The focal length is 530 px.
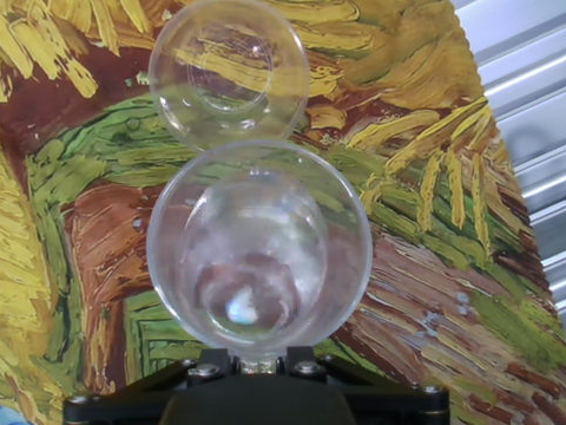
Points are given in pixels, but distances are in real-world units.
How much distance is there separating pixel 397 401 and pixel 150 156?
0.861 ft

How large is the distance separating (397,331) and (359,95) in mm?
180

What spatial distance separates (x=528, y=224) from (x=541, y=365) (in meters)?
0.12

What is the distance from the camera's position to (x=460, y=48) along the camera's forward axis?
0.34m

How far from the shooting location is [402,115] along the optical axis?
0.35 metres

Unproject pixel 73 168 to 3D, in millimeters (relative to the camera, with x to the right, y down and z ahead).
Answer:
(-136, -29, 343)

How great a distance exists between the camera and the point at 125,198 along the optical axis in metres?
0.35

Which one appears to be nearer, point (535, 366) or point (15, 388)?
point (15, 388)

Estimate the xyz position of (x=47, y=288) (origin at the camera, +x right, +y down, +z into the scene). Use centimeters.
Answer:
(-16.5, 5.3, 37.1)

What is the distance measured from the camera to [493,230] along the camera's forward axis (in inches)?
15.25

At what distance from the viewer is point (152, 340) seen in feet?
1.28

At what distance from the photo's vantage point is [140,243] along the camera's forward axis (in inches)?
14.42

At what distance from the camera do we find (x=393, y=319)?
1.323 ft

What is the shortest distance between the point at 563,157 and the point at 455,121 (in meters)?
0.08

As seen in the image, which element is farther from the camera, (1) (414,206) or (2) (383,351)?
(2) (383,351)

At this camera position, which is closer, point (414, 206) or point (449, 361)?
point (414, 206)

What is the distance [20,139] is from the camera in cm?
33.3

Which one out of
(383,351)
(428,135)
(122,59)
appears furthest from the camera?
(383,351)

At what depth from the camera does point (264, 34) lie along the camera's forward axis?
32.9 centimetres

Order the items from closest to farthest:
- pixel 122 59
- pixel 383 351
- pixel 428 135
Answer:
1. pixel 122 59
2. pixel 428 135
3. pixel 383 351

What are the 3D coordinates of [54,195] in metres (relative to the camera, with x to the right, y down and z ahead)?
(-0.151, -0.011, 0.350)

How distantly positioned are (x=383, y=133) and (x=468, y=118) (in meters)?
0.06

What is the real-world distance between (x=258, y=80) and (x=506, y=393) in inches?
12.37
